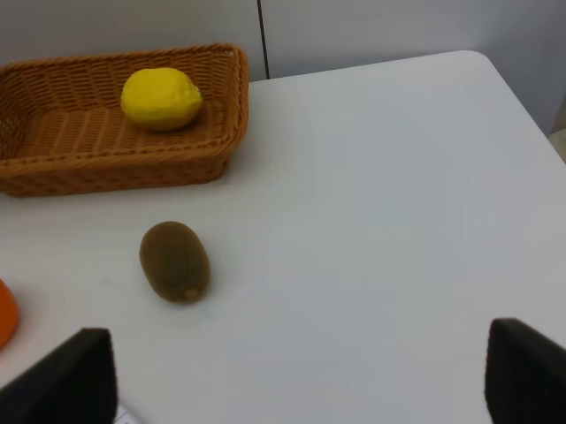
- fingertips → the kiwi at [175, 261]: 13 inches.
